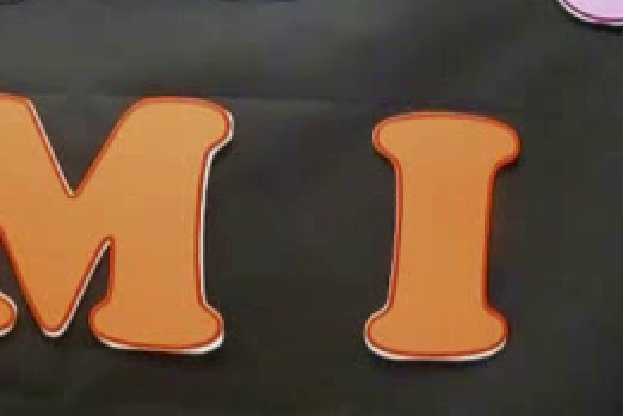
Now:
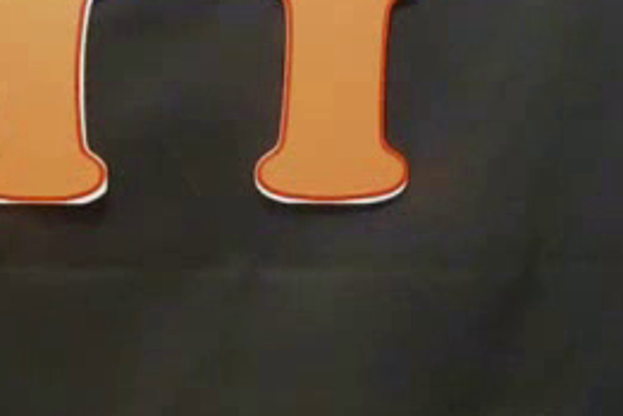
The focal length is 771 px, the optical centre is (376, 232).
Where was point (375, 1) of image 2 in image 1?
[481, 167]
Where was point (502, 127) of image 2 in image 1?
[596, 284]
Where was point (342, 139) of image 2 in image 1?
[448, 301]
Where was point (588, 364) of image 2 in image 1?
out of view
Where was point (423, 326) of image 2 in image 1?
out of view
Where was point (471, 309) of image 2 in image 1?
out of view
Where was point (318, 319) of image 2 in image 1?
out of view
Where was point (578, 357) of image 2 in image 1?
out of view
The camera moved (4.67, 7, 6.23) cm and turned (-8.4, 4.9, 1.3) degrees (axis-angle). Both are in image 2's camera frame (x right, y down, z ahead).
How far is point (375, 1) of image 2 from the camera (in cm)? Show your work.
In image 1: (481, 167)
Lens distortion: too large to triangulate
Depth by eye ≈ 87.5 cm
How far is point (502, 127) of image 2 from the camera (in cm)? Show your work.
In image 1: (596, 284)
Lens distortion: too large to triangulate
Depth by eye ≈ 92.1 cm
